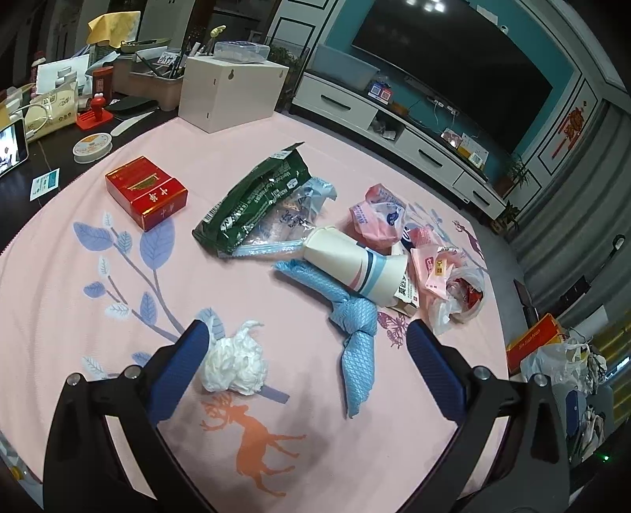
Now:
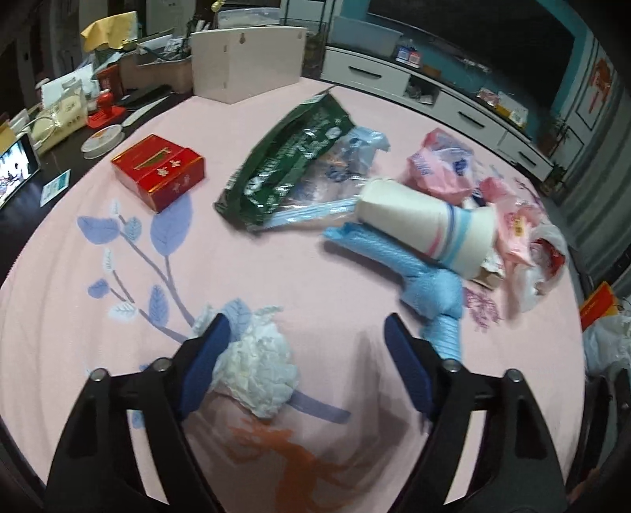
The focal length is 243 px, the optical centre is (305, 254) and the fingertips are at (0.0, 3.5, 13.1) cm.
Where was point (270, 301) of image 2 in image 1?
[234, 312]
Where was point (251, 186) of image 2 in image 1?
[226, 224]
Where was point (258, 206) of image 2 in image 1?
[229, 240]
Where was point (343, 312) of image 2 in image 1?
[287, 324]
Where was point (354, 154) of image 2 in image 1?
[306, 201]
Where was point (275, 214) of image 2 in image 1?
[240, 247]
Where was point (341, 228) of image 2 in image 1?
[289, 263]
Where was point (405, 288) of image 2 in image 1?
[333, 310]
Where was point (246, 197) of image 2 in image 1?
[221, 232]
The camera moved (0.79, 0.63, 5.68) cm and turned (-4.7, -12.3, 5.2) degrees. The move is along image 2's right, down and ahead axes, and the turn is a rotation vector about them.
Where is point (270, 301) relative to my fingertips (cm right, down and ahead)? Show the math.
In image 1: (234, 312)
Lens distortion: too large to triangulate
Depth: about 14.3 cm
Right of the camera = (x - centre x) * depth / focal length = (270 - 305) * 14.3 / 243 = -2.1 cm
Down from the camera = (y - centre y) * depth / focal length = (301 - 254) * 14.3 / 243 = 2.8 cm
From the fingertips = (right, down, depth) - fingertips = (-2.1, 2.8, 14.3) - (0.0, 3.5, 13.1) = (-2.1, -0.7, 1.2) cm
Would closing now pinch that exact spot? maybe
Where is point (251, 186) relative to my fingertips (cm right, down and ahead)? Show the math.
In image 1: (226, 224)
Lens distortion: too large to triangulate
Depth: about 15.4 cm
Right of the camera: about -3.6 cm
Down from the camera: about -4.5 cm
From the fingertips = (right, down, depth) - fingertips = (-3.6, -4.5, 15.4) - (0.0, 3.5, 13.1) = (-3.6, -8.0, 2.3) cm
Would closing now pinch that exact spot? no
